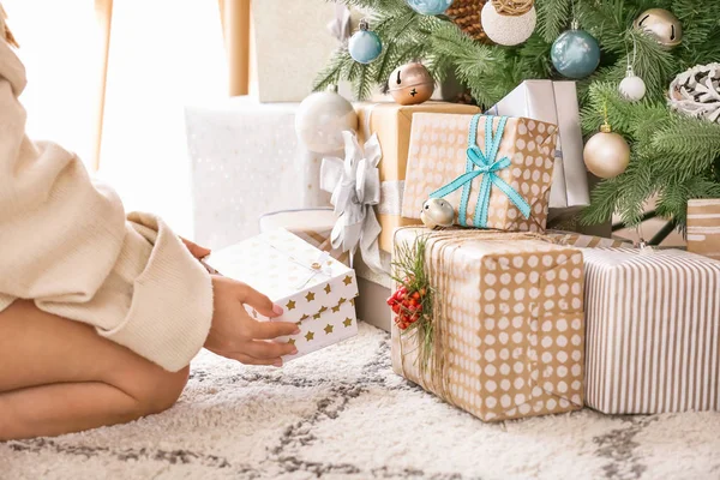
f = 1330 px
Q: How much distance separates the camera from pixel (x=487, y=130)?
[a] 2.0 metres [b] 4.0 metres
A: [a]
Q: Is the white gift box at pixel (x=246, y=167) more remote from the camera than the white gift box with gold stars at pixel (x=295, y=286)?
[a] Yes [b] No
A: [a]
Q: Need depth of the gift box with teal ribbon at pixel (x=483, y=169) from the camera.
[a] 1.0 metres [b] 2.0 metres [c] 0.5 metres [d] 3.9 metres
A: [b]
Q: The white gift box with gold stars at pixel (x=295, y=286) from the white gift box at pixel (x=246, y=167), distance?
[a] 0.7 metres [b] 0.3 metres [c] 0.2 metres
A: [a]
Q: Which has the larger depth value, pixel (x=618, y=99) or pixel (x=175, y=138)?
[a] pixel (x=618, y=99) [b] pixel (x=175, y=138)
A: [b]
